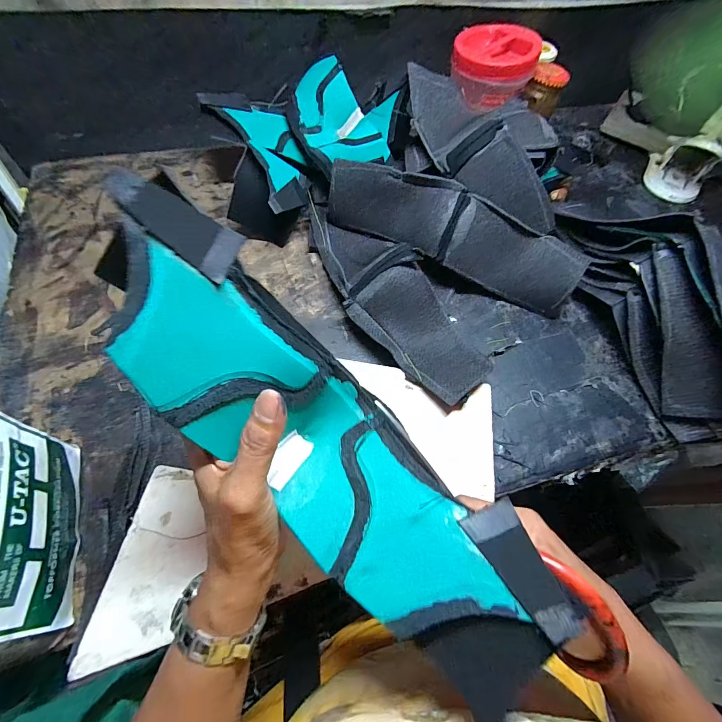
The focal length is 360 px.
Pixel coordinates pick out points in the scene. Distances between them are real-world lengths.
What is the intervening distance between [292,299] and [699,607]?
119.6 centimetres

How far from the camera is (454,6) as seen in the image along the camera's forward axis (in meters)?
0.55

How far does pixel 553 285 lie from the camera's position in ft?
1.42

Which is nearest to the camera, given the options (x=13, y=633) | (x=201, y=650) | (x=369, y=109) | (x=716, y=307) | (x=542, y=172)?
(x=201, y=650)

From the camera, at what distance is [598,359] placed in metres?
0.43

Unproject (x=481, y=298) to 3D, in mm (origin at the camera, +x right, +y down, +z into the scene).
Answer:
(155, -81, 465)

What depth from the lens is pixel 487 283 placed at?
1.479 feet

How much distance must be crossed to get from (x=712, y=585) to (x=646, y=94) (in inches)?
52.91

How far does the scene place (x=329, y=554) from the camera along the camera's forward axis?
20.6cm

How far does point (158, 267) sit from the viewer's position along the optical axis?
0.599ft

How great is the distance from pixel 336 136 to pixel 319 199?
0.290 feet

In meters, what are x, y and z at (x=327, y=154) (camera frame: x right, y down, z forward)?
(-0.045, -0.274, 0.478)

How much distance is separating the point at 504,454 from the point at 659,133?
69.3 cm

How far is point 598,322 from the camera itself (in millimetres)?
450

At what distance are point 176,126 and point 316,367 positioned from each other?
1.953ft

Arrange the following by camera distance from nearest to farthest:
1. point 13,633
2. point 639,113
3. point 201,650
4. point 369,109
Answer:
point 201,650
point 13,633
point 369,109
point 639,113

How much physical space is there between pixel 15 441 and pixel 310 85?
0.54 m

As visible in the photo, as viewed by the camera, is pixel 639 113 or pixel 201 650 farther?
pixel 639 113

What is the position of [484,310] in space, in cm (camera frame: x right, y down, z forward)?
(15.6, -6.4, 45.7)

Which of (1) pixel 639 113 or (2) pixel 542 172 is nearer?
(2) pixel 542 172

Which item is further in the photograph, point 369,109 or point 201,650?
point 369,109

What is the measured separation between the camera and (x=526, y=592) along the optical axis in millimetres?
184

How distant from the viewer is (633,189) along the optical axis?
1.936 feet
